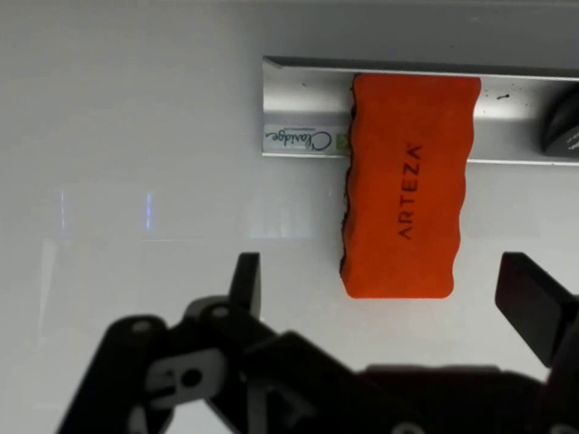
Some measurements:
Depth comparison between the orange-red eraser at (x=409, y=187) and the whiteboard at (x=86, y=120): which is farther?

the whiteboard

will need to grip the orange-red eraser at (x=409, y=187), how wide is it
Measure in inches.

~2.2 inches

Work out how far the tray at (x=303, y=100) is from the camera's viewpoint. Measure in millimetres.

~236 millimetres

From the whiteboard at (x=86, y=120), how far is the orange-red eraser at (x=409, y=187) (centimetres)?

~18.6 centimetres

